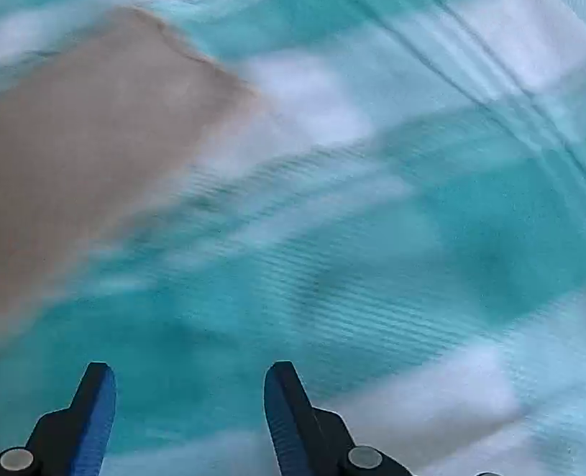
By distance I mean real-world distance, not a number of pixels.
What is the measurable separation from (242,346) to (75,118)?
0.507 ft

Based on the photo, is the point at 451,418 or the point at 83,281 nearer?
the point at 451,418

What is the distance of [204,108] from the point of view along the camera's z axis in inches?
8.19

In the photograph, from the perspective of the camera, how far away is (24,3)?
0.948 feet

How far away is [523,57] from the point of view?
206 millimetres

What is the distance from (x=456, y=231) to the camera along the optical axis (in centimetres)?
16.8

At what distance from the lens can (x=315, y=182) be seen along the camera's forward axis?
7.18 inches

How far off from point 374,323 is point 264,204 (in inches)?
2.53

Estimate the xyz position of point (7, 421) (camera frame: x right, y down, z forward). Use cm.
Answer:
(-10.7, 7.2, 13.4)

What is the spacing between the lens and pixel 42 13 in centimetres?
27.5

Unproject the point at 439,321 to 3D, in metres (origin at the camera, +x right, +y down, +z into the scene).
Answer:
(0.054, 0.029, 0.152)

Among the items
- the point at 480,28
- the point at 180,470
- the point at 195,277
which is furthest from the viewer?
the point at 480,28

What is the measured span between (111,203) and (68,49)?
0.14 meters

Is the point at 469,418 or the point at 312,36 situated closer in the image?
the point at 469,418

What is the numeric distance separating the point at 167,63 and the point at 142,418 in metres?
0.18

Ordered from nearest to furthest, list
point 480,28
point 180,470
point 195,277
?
point 180,470 < point 195,277 < point 480,28

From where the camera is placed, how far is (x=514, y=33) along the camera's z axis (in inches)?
8.34

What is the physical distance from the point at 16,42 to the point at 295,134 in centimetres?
23.1

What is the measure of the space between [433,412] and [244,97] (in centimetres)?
16.2

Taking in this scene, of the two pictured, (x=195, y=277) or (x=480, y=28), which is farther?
(x=480, y=28)

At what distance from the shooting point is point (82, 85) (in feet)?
0.74

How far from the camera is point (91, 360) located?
14.8 cm

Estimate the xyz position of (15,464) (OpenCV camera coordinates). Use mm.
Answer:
(-49, 42, 61)
